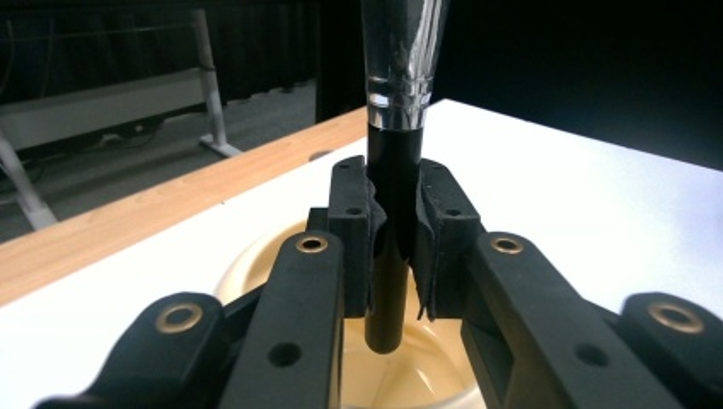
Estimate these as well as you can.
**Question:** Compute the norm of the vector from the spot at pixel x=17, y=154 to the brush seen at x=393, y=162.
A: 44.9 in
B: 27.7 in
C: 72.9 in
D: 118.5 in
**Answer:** C

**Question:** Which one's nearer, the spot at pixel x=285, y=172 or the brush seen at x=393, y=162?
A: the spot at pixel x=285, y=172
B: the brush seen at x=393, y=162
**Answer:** B

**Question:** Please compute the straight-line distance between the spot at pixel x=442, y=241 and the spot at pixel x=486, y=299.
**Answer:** 0.6 in.

